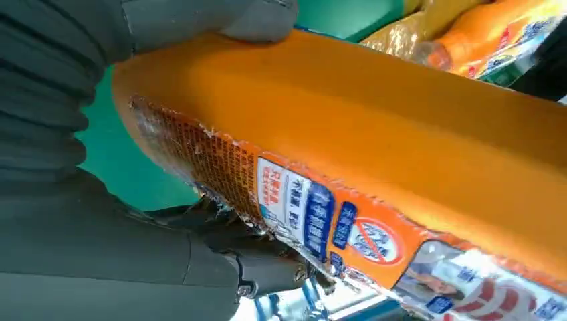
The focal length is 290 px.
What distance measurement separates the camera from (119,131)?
31.5cm

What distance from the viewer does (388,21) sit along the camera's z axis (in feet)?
1.14
